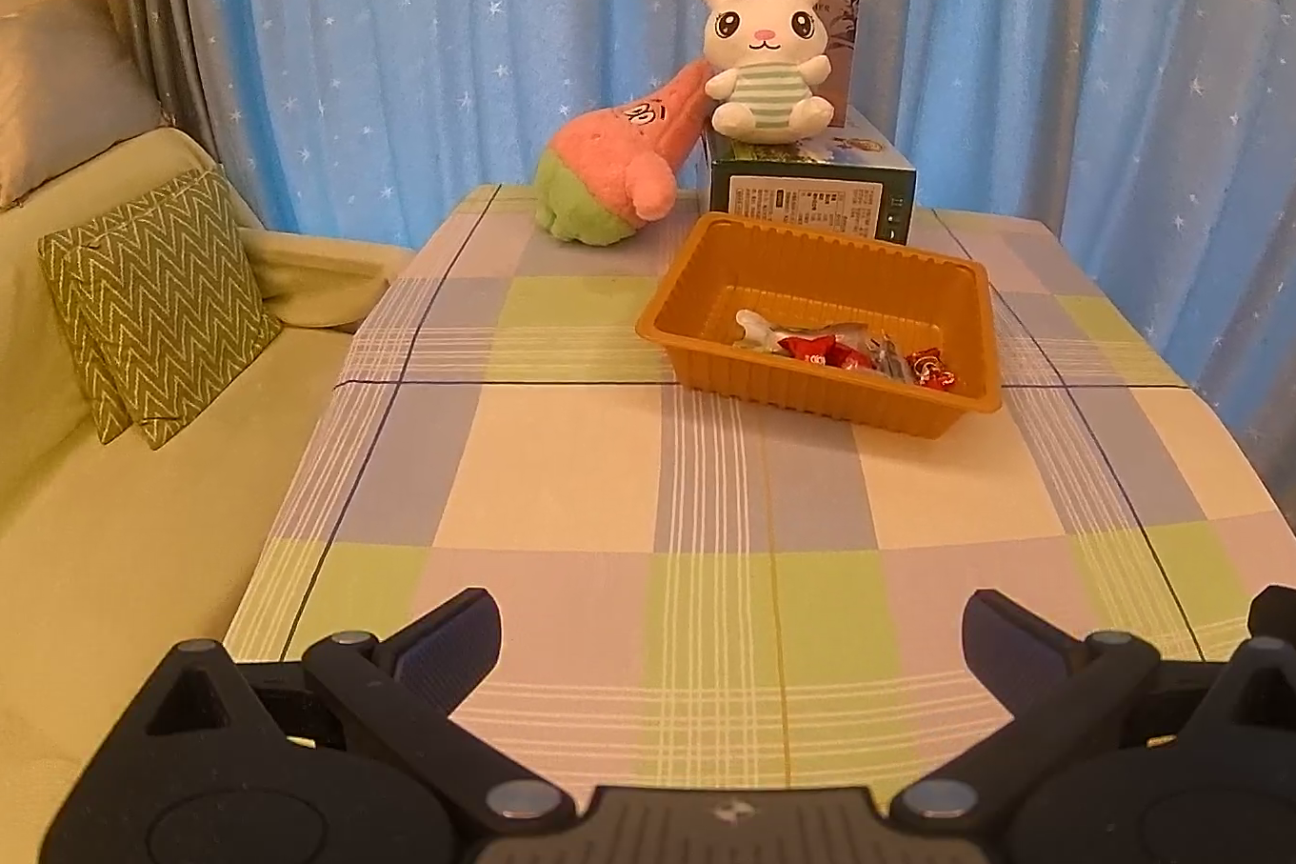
What would you say the width of the orange plastic tray @ column 801, row 277 is, in cm? Answer: 27.3
Which is nearer in depth, the orange plastic tray @ column 801, row 277 or the zigzag cushion @ column 161, row 277? Answer: orange plastic tray
Where along the depth axis is the white bunny plush @ column 764, row 41, counting from the camera, in cm? Answer: 61.5
Estimate depth: the green box @ column 844, row 178. Measure in cm. Answer: 66.1
